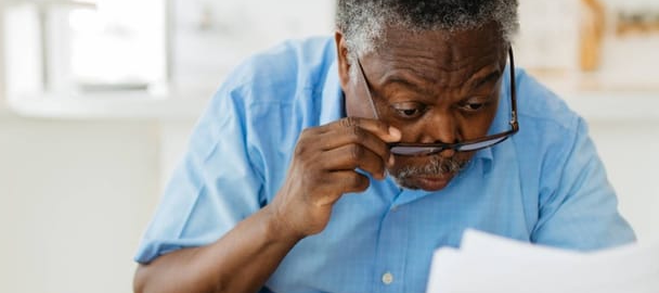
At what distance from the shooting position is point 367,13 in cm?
98

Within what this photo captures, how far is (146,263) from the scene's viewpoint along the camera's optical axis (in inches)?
44.2

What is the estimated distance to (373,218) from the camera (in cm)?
111

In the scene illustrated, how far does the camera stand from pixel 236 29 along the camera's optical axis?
564 centimetres

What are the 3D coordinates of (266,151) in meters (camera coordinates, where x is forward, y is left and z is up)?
(1.12, 0.09, -0.01)

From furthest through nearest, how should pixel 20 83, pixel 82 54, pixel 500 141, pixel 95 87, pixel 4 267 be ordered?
pixel 82 54 → pixel 95 87 → pixel 20 83 → pixel 4 267 → pixel 500 141

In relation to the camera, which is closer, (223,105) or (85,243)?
(223,105)

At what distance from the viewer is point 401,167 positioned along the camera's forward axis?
1025 millimetres

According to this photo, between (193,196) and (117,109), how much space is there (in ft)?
2.39

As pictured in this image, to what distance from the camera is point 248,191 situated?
1.10 metres

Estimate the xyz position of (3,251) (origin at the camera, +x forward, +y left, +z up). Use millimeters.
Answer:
(1547, 610, -196)

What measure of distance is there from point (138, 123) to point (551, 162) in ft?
3.23

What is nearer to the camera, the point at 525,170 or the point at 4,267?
the point at 525,170

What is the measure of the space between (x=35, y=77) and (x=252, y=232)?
1611 millimetres

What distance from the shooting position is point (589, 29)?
17.1ft

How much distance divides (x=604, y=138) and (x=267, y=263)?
4.01 feet

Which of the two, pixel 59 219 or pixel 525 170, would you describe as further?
pixel 59 219

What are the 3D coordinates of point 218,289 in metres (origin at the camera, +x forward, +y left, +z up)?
(1.04, 0.14, -0.18)

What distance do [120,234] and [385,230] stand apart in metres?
0.83

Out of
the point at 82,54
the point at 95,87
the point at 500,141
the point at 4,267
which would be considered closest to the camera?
the point at 500,141

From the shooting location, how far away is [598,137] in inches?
78.1

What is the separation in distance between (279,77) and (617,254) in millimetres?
566

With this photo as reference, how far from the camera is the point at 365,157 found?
3.10 feet
